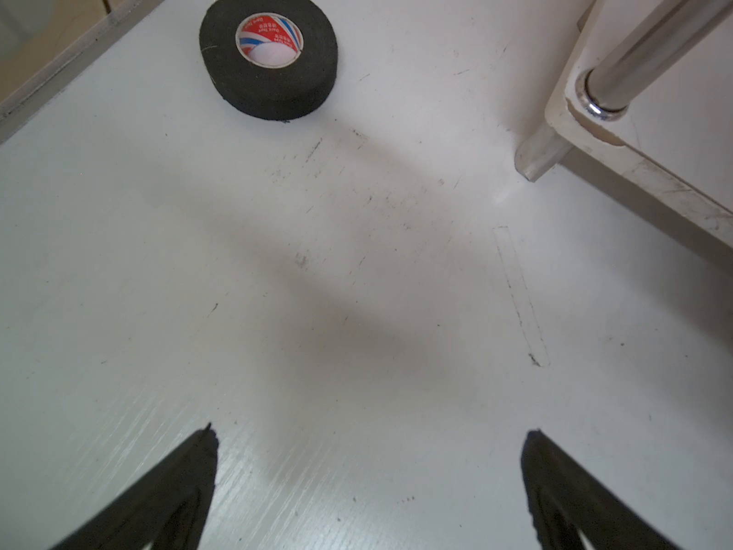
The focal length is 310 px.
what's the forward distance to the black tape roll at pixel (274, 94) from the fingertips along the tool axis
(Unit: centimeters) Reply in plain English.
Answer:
Roughly 15.9 centimetres ahead of the tips.
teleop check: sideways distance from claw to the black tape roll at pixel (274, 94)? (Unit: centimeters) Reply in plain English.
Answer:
6.0 centimetres to the left, approximately.
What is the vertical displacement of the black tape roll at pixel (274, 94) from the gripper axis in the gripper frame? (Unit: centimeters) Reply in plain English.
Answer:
Should be 9.5 centimetres up.
